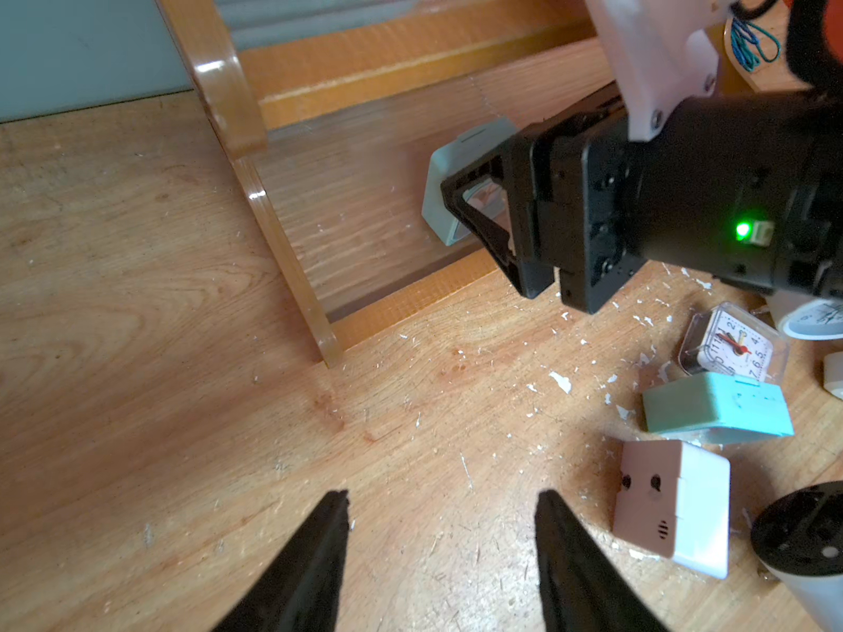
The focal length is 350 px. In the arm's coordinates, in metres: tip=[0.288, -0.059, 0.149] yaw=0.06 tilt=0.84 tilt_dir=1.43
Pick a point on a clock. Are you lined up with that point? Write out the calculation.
Clock: at (732, 345)
Where the gripper would land if lowered straight down: (389, 471)
Gap right in the picture ≈ 0.266 m
Gap up in the picture ≈ 0.084 m
Picture right, in the arm's axes = (cos(yaw), sin(yaw)) = (cos(0.06), sin(0.06)) = (0.998, 0.060)
Picture up, in the arm's axes = (-sin(yaw), cos(yaw)) = (-0.060, 0.998)
Move = gap right × picture right + gap up × picture up = 0.266 × (0.998, 0.060) + 0.084 × (-0.060, 0.998) = (0.260, 0.100) m
New position = tip + move = (0.288, -0.059) + (0.260, 0.100) = (0.548, 0.041) m
Length of the move = √(0.260² + 0.100²) = 0.279 m
Lined up (within 0.02 m)? 0.279 ≥ 0.02, so no
